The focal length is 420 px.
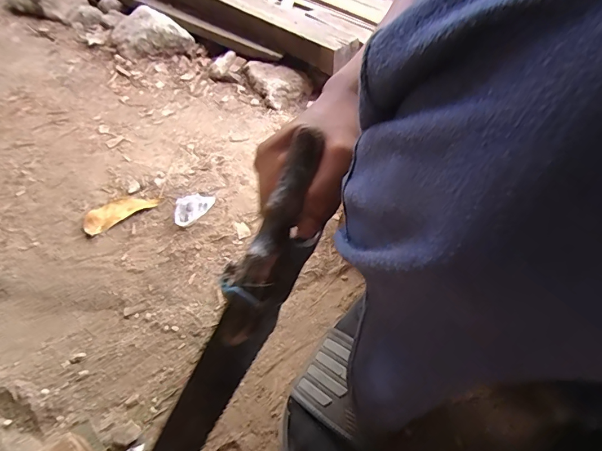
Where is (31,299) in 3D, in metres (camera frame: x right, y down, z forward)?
(-0.340, 0.094, 0.529)

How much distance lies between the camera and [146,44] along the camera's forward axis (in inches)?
34.85

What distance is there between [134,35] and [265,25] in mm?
281

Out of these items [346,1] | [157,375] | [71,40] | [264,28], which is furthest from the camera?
[346,1]

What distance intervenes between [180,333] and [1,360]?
0.202 metres

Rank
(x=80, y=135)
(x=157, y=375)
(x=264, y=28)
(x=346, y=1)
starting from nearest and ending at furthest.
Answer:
(x=157, y=375)
(x=80, y=135)
(x=264, y=28)
(x=346, y=1)

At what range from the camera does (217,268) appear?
21.53 inches

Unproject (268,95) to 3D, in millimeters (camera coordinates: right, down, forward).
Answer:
(-61, -243, 783)

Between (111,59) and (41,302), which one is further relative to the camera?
(111,59)

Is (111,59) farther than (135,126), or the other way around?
(111,59)

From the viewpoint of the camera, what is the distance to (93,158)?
69.4 centimetres

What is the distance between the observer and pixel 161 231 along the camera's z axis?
23.28 inches

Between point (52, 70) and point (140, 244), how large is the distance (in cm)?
55.3

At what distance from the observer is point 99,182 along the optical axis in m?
0.655

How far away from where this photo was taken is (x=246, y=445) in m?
0.415

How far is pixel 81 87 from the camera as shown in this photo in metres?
0.849

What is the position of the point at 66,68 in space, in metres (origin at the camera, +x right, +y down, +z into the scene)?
(-0.494, -0.331, 0.885)

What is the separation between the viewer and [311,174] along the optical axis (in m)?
0.264

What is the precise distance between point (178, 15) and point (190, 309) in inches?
28.58

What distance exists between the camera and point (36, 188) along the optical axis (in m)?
0.656

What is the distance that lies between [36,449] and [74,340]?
11.6 cm

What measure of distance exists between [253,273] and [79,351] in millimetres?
354
